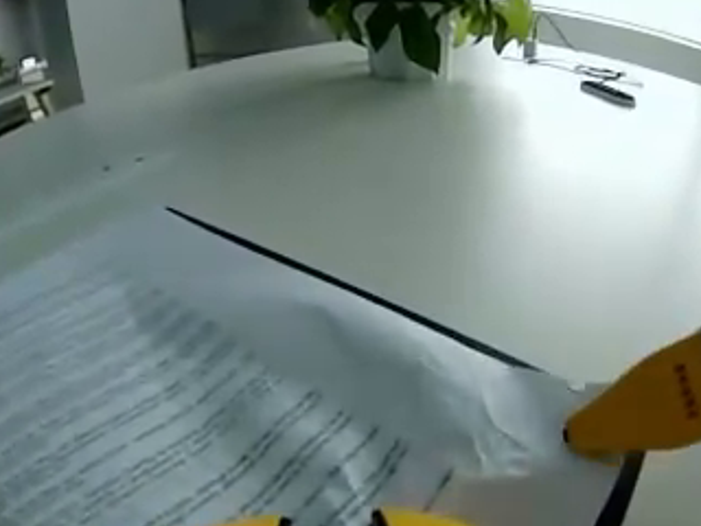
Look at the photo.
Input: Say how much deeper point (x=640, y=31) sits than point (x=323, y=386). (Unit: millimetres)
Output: ~1420 mm
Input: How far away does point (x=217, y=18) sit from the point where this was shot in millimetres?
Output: ~2935 mm
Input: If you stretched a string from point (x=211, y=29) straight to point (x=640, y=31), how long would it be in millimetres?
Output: ~2800 mm
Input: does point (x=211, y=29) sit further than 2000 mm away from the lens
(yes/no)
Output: Yes
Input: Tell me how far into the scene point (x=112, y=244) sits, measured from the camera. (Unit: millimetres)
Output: ~263 mm
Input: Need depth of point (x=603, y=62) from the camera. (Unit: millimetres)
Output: ~1173 mm
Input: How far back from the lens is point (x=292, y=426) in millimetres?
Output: ~144 mm
